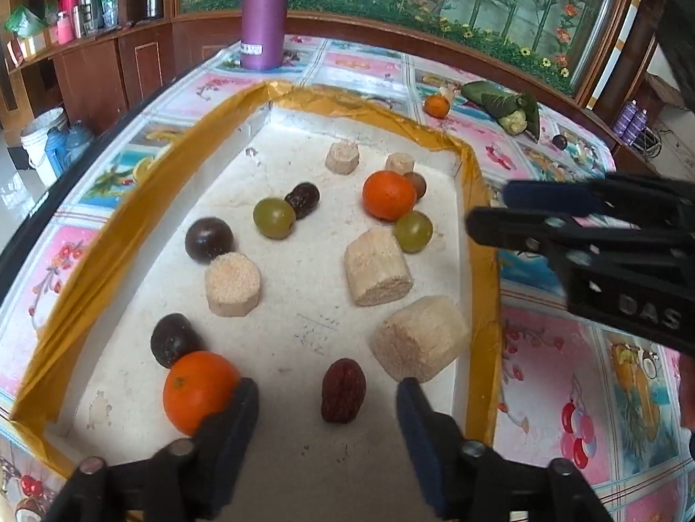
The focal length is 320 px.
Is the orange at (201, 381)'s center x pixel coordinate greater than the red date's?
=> no
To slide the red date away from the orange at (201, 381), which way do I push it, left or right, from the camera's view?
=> right
